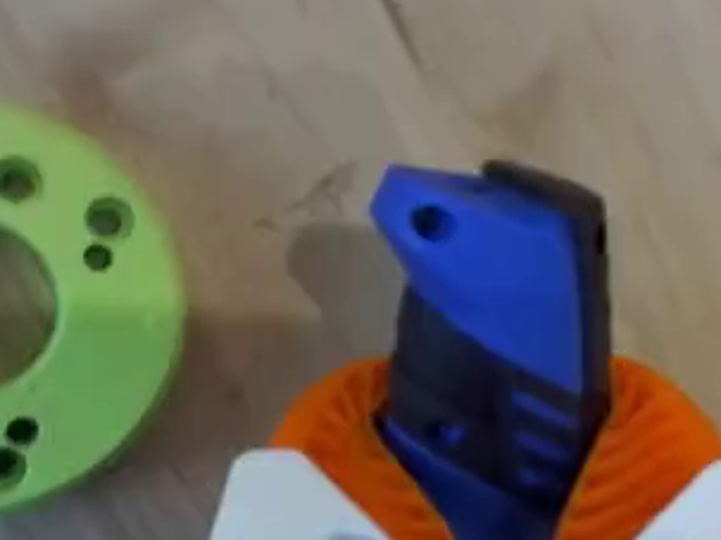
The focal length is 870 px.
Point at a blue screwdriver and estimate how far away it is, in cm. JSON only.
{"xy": [498, 377], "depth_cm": 17.1}
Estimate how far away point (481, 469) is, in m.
0.176
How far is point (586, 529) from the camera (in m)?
0.156
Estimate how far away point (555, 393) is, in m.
0.172
